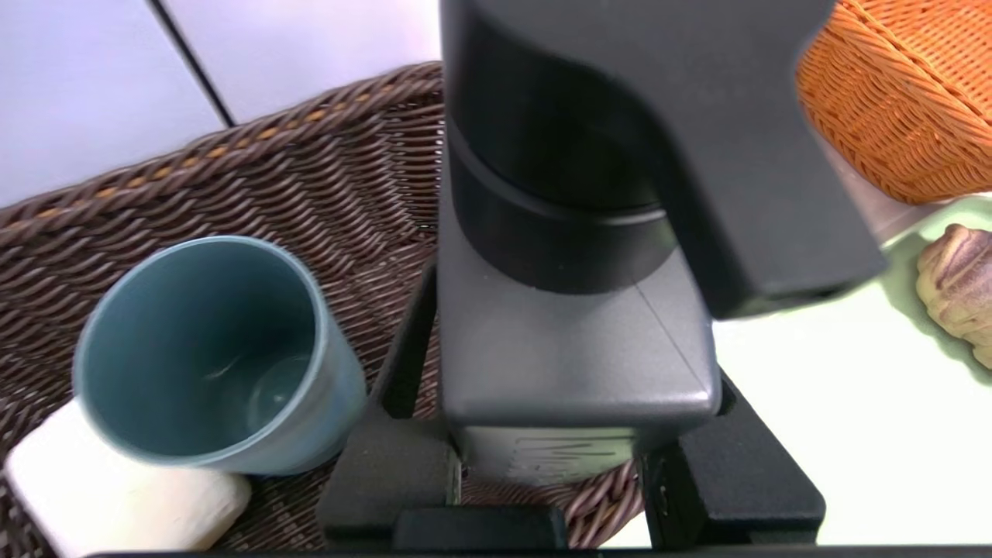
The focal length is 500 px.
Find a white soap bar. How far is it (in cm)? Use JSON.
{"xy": [108, 504], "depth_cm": 19.8}
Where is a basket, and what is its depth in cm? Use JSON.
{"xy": [893, 80], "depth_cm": 27.9}
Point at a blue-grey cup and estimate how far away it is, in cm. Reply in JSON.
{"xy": [218, 380], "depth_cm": 22.9}
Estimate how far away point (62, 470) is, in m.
0.202
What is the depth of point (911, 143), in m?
0.294
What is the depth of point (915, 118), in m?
0.282
